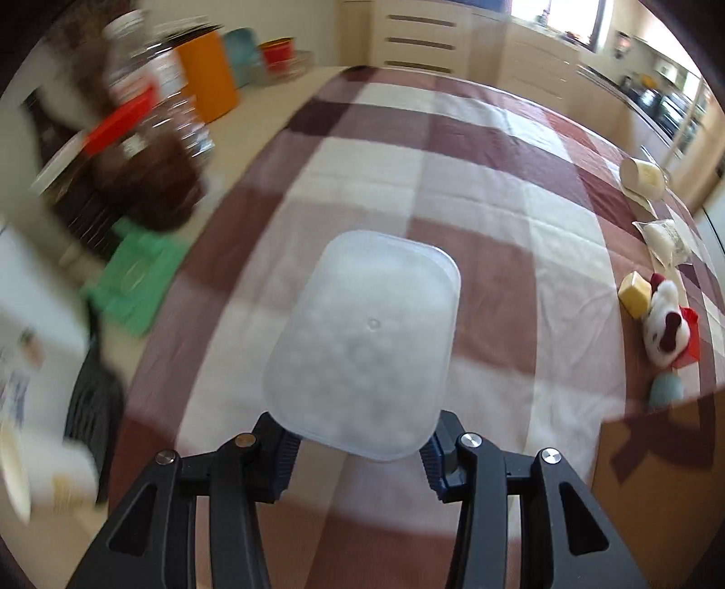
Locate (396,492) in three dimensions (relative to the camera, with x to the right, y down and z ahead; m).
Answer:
(0.021, 0.103, 0.126)

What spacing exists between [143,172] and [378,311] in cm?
22.7

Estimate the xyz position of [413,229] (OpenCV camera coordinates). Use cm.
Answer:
(4.2, -5.6, 20.4)

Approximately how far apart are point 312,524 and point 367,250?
145 millimetres

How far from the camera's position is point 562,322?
17.1cm

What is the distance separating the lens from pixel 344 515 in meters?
0.12

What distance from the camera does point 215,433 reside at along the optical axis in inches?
5.39

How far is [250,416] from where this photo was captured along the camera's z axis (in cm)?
14.4

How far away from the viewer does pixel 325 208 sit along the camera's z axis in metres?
0.21

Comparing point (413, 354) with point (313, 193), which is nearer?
point (413, 354)

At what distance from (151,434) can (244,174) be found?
0.24 meters

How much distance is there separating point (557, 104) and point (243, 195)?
0.61m

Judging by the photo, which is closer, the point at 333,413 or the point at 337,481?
the point at 333,413

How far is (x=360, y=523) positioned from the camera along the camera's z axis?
11.7 centimetres

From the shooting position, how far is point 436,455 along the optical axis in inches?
2.94

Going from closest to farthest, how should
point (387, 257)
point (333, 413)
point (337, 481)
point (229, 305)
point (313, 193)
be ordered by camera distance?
point (333, 413) < point (387, 257) < point (337, 481) < point (229, 305) < point (313, 193)

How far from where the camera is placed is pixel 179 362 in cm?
15.4
